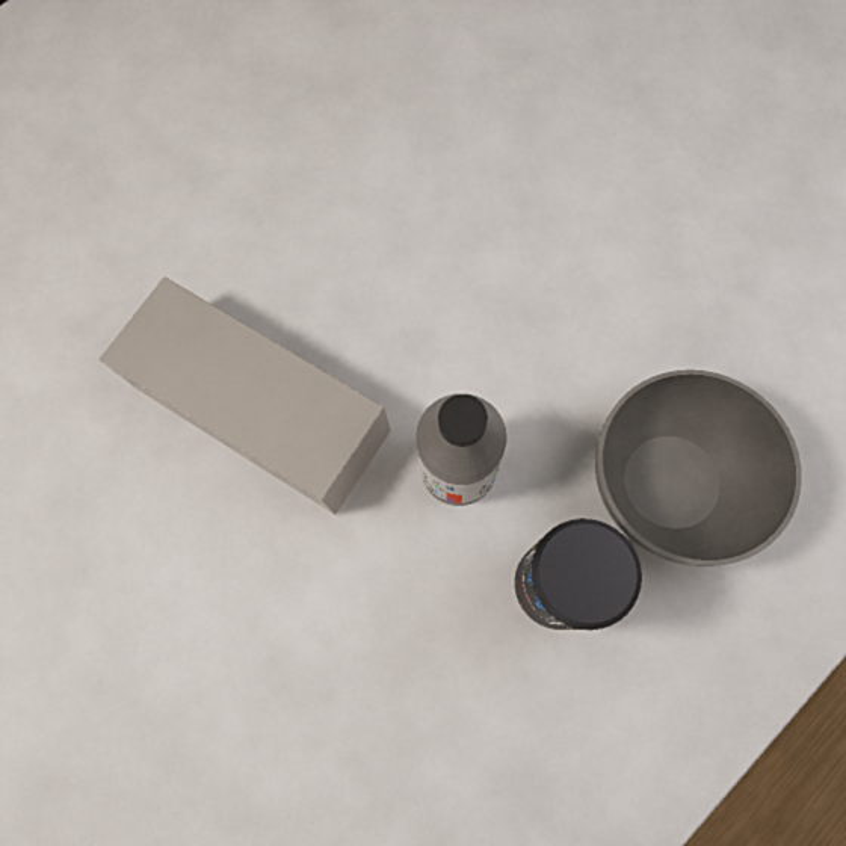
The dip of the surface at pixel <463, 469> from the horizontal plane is 59 degrees.
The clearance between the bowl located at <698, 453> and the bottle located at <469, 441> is 2.6 inches.
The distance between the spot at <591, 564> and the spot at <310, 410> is 8.8 inches.
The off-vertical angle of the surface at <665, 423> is 43 degrees.
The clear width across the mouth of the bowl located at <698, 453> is 5.2 inches.
